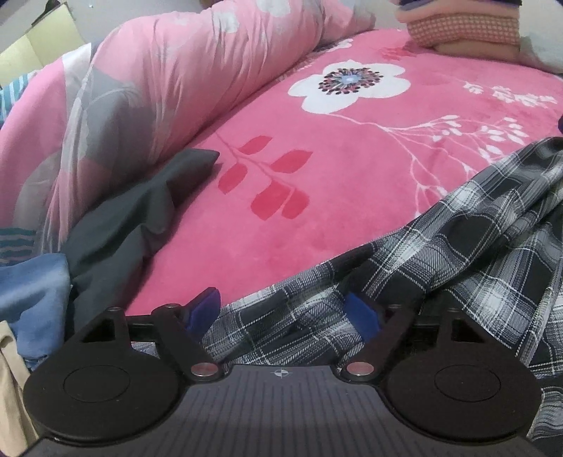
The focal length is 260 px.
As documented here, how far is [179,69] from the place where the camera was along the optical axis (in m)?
0.36

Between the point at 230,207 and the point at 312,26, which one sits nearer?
the point at 230,207

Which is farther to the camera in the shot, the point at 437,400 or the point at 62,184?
the point at 62,184

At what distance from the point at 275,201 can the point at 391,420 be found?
223 mm

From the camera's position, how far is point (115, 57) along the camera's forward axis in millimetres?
306

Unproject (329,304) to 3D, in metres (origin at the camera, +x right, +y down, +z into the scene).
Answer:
(0.024, 0.039, 0.136)

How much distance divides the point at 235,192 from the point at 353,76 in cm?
32.8

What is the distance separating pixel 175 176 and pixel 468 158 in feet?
1.02

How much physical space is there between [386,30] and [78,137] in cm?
97.7

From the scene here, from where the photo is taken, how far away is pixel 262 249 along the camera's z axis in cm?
21.4

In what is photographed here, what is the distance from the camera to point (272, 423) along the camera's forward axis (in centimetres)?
4.4

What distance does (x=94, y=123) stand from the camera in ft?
0.99

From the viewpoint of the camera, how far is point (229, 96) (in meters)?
0.46

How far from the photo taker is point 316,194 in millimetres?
239

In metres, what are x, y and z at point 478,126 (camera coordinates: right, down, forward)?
(0.211, -0.114, 0.212)

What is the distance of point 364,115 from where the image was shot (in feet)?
1.01

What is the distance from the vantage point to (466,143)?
0.20m

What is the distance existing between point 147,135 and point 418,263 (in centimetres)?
43.0

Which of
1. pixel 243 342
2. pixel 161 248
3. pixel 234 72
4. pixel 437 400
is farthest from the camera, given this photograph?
pixel 234 72

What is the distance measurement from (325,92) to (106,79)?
36.9 centimetres

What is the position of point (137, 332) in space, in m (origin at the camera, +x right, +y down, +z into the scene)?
(-0.054, 0.038, 0.082)

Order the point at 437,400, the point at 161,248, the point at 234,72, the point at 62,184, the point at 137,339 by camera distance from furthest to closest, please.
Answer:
the point at 234,72
the point at 62,184
the point at 161,248
the point at 137,339
the point at 437,400

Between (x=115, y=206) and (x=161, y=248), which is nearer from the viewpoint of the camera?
(x=161, y=248)
